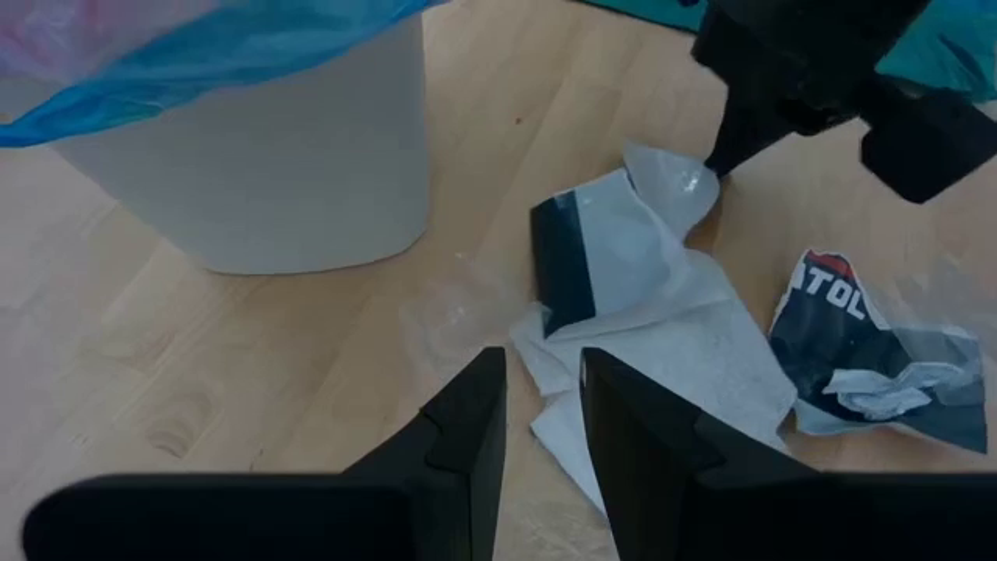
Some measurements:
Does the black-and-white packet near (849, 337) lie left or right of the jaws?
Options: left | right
right
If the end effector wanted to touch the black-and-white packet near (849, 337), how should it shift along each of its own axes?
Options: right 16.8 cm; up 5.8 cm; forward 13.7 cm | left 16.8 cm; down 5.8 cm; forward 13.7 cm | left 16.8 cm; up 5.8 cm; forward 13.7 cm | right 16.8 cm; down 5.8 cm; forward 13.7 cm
right 16.8 cm; down 5.8 cm; forward 13.7 cm
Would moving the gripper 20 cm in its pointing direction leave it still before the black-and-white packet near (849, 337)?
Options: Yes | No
No
